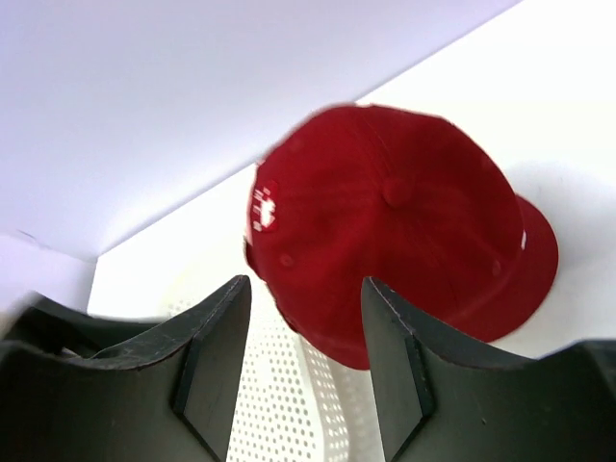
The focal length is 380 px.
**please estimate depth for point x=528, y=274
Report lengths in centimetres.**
~31.5 centimetres

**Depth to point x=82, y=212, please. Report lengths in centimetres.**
~81.9 centimetres

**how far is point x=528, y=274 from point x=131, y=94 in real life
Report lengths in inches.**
~22.4 inches

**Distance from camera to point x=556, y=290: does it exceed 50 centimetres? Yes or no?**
no

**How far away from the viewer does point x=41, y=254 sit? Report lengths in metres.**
~0.909 metres

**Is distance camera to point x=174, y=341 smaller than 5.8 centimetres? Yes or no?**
no

